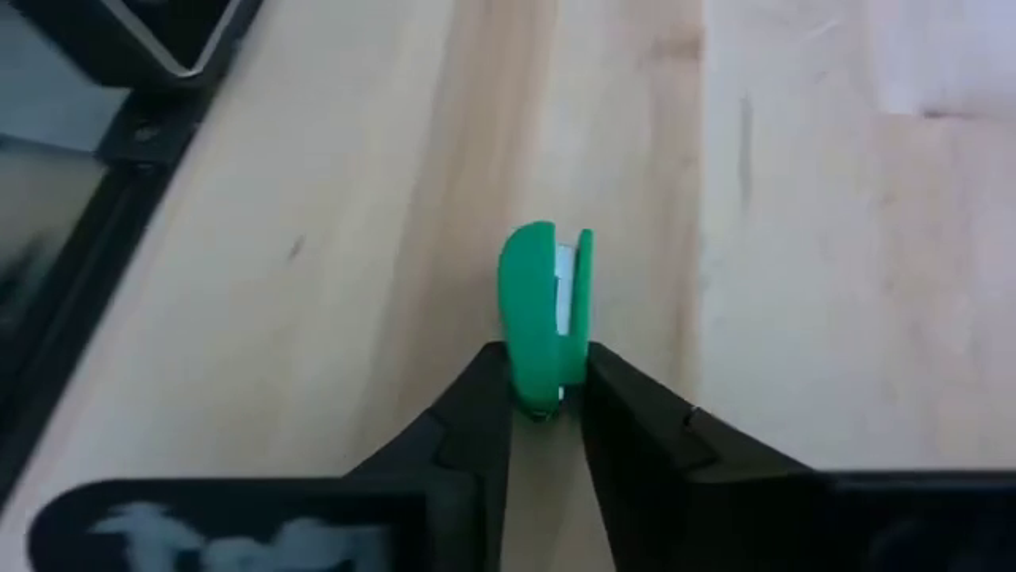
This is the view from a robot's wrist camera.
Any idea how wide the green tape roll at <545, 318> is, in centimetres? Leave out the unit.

1.7

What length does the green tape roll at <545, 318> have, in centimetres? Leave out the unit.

3.9

